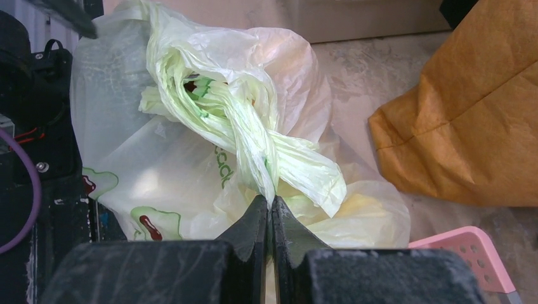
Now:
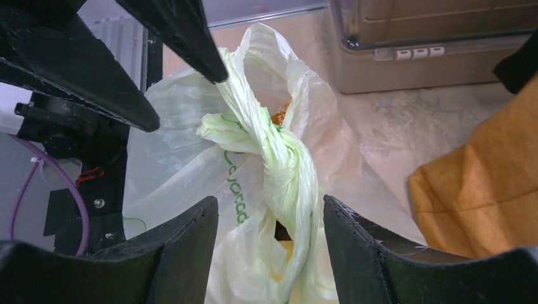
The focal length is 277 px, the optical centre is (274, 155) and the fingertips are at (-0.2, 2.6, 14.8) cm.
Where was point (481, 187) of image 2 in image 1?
[435, 110]
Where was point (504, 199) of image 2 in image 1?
[455, 115]
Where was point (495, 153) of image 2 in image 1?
[447, 74]
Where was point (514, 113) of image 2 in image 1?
[463, 33]
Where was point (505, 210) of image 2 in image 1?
[456, 125]
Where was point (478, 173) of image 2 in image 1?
[431, 98]
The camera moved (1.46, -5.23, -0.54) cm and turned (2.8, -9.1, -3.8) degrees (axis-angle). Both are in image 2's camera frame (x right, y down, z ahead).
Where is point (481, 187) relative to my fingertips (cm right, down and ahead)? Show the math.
Match in image 1: (435, 110)
Lens distortion: small
Corrected for the turn = (435, 110) rotated by (-2.8, 9.1, 3.8) degrees = (502, 133)
Shift in y = 133 - 187 = -54 px
Pixels from centre = 133 - 155 = -22 px
Depth = (focal length * move down - pixels from centre * move ahead) / shift = (277 * (-5.23) - (-22) * (-0.54)) / (-54) = (-1448.71 - 11.88) / (-54) = -1460.59 / (-54) = 27.0 cm
Right of the camera: about 20.6 cm
Down from the camera: about 3.1 cm
Offset = (right, down, depth) - fingertips = (20.6, 3.1, 27.0) - (-0.2, 2.6, 14.8) = (20.8, 0.5, 12.2) cm
If I closed now, would that point be between the fingertips? no
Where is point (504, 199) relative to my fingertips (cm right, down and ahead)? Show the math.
Match in image 1: (455, 115)
Lens distortion: small
Corrected for the turn = (455, 115) rotated by (-2.8, 9.1, 3.8) degrees = (527, 140)
Shift in y = 140 - 199 = -59 px
Pixels from centre = 140 - 155 = -15 px
Depth = (focal length * move down - pixels from centre * move ahead) / shift = (277 * (-5.23) - (-15) * (-0.54)) / (-59) = (-1448.71 - 8.1) / (-59) = -1456.81 / (-59) = 24.7 cm
Right of the camera: about 20.9 cm
Down from the camera: about 3.9 cm
Offset = (right, down, depth) - fingertips = (20.9, 3.9, 24.7) - (-0.2, 2.6, 14.8) = (21.1, 1.3, 9.9) cm
If I closed now, would that point be between the fingertips? no
